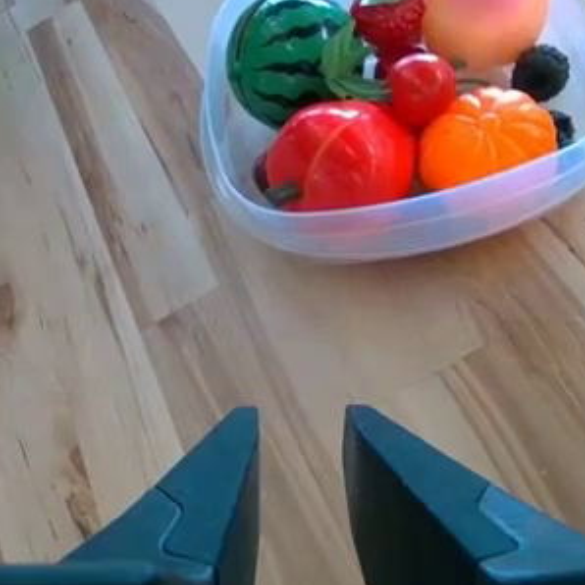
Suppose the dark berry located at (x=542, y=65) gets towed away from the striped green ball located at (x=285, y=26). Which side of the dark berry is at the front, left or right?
right
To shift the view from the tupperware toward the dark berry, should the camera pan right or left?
right
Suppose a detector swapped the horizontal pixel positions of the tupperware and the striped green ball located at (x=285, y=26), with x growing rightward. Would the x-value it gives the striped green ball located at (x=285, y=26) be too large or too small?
too large
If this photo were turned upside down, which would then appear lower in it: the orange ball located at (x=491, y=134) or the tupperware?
the orange ball
